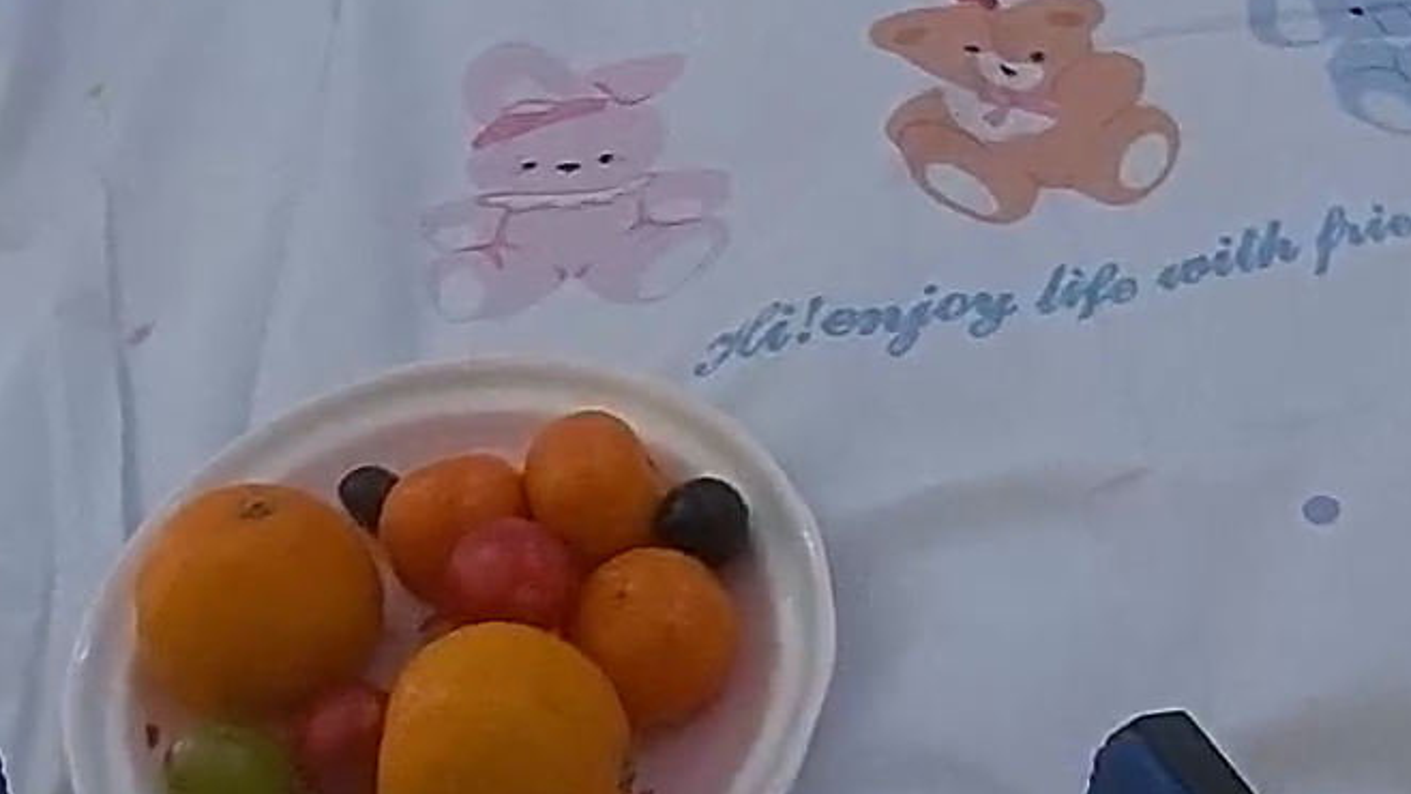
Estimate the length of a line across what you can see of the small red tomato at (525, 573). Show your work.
Real size ~ 3.1 cm
Endpoints: (449, 566), (579, 578)
Size in the image = sqrt((579 - 449)**2 + (578 - 566)**2) = 131 px
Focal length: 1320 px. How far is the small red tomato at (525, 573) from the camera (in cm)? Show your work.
Distance = focal length * real size / size in the image = 1320 * 3.1 / 131 = 31.2 cm
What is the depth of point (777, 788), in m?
0.271
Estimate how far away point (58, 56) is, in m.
0.599
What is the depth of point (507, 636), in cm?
28.4
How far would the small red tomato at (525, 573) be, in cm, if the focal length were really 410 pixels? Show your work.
Distance = focal length * real size / size in the image = 410 * 3.1 / 131 = 9.7 cm
